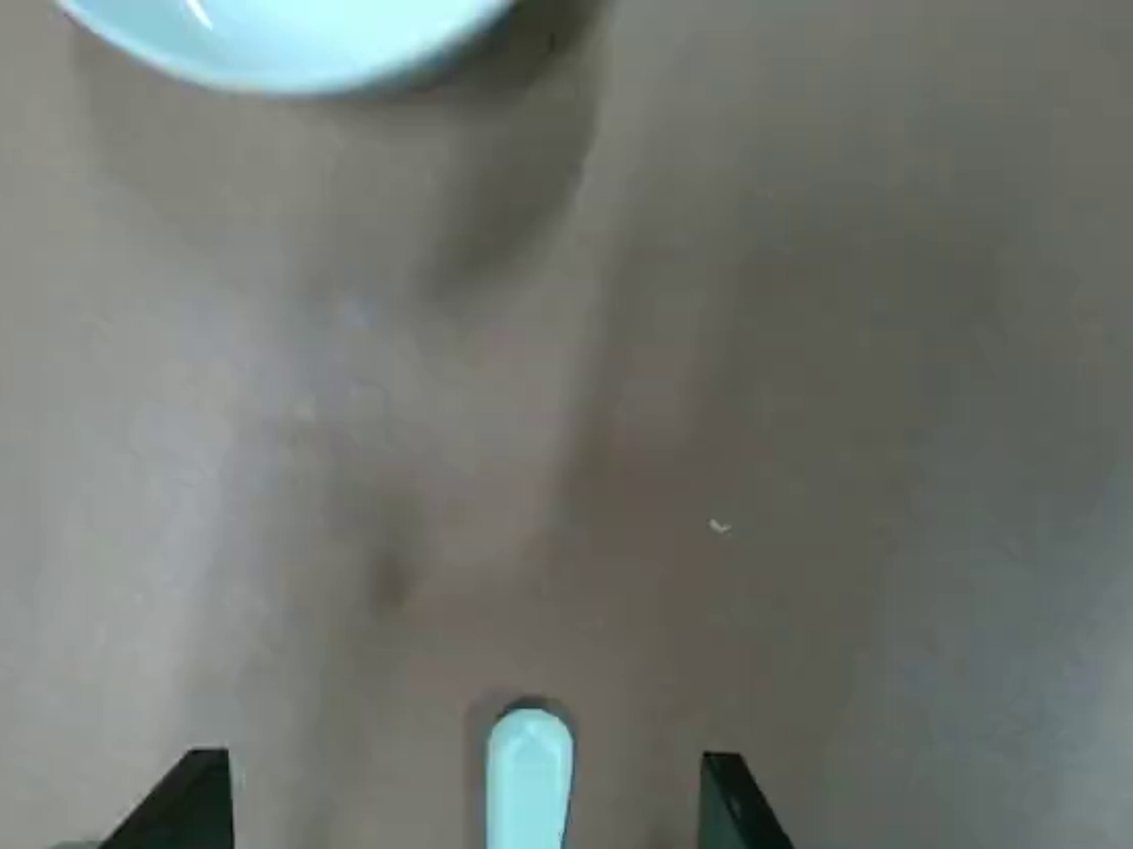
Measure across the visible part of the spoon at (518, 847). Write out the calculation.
Real size ≈ 2.0 cm
Endpoints: (485, 847), (561, 847)
Apparent size = 561 - 485 = 76 px
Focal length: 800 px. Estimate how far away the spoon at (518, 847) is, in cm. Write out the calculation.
Depth = focal length × real size / apparent size = 800 × 2.0 / 76 = 21.1 cm
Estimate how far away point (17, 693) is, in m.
0.20
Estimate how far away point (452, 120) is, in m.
0.18
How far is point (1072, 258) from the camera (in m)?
0.19
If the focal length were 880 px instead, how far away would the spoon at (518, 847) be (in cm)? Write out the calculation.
Depth = focal length × real size / apparent size = 880 × 2.0 / 76 = 23.2 cm
